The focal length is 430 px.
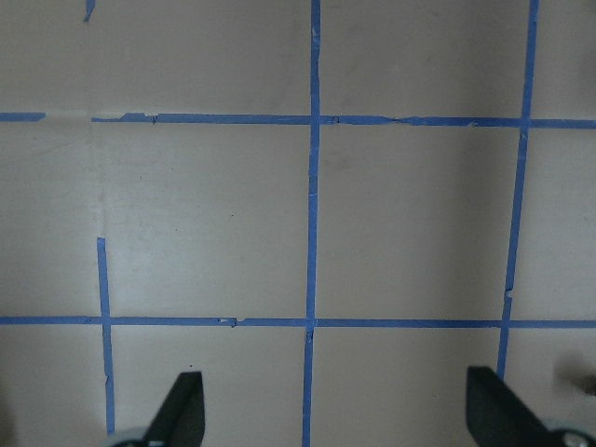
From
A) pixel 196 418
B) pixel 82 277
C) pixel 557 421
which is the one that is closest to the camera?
pixel 196 418

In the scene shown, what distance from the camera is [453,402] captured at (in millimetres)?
547

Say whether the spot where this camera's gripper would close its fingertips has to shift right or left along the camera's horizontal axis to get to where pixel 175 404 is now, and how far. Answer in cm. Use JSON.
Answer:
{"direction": "left", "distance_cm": 4.7}

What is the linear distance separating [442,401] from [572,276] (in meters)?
0.22

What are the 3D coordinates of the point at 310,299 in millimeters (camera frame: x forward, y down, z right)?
(523, 92, 13)

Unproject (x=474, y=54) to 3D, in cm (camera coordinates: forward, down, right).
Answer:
(48.0, -18.8, 19.3)

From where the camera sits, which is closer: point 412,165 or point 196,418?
point 196,418

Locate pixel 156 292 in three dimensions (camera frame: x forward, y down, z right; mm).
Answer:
(519, 83, -171)

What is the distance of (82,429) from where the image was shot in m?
0.55

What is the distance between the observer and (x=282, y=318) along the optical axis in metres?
0.53

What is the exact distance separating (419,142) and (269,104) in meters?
0.18

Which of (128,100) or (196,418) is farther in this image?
(128,100)

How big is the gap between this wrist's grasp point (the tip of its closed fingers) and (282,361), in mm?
394

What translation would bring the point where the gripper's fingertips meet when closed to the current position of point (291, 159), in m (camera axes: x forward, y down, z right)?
(0.336, -0.131, -0.021)

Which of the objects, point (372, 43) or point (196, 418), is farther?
point (372, 43)

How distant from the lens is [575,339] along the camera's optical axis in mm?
535

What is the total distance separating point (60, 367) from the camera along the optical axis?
533mm

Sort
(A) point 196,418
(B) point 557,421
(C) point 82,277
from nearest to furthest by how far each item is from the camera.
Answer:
(A) point 196,418, (C) point 82,277, (B) point 557,421

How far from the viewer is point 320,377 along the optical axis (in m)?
0.54

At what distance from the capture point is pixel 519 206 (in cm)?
50.7

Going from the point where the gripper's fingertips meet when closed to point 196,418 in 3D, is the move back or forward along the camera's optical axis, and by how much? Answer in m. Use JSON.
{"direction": "back", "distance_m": 0.022}

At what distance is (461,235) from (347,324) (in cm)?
17.3

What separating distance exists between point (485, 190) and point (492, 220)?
0.120 feet

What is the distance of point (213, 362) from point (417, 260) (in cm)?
27.9

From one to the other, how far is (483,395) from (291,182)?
0.39 metres

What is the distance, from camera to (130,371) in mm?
535

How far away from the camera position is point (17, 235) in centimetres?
50.6
